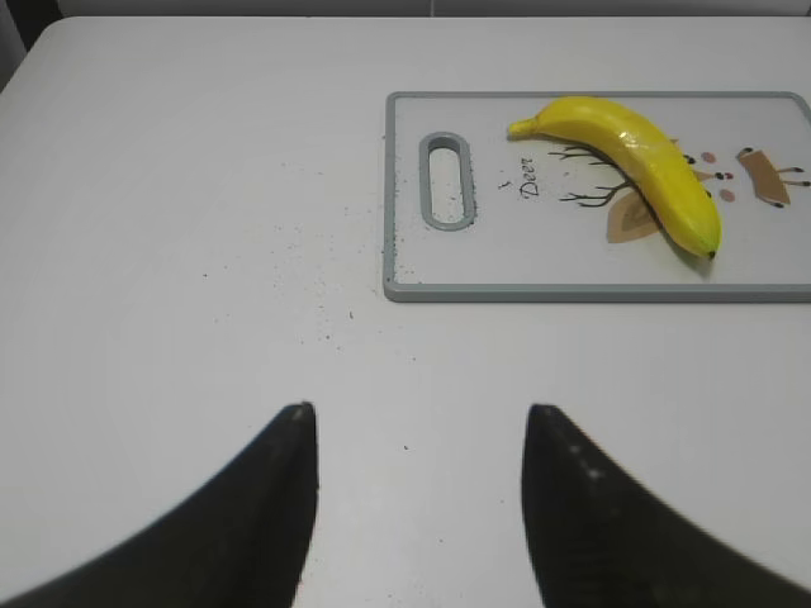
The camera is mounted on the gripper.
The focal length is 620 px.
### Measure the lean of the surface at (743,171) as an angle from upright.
90 deg

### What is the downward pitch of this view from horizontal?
53 deg

